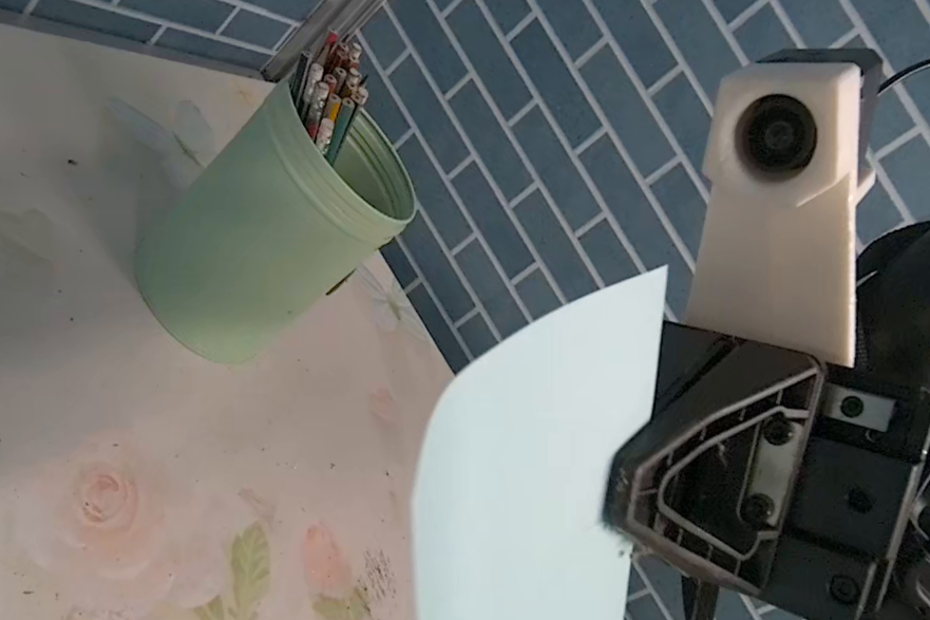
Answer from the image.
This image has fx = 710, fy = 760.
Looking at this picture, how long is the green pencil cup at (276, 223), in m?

0.184 m

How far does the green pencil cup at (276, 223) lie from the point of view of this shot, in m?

0.406 m

